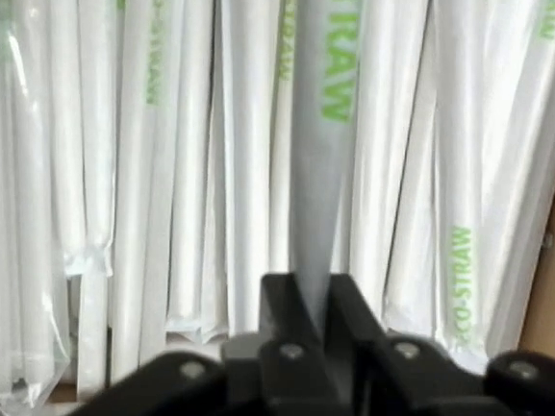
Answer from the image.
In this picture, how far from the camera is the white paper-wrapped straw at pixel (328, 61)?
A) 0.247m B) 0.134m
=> B
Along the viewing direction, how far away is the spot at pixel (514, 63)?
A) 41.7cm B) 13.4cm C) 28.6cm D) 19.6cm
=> C
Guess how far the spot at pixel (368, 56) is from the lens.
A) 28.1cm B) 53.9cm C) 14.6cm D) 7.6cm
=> A
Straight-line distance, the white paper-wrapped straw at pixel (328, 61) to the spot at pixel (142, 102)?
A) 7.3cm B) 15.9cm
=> B
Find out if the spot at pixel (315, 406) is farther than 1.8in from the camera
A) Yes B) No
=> A
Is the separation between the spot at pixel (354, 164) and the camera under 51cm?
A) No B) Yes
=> B
